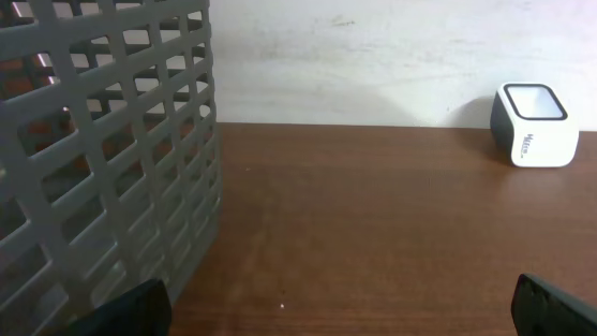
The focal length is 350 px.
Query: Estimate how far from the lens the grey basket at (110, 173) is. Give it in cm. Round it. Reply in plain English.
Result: The camera is 18 cm from the grey basket at (110, 173).
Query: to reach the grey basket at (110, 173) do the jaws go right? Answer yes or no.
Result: No.
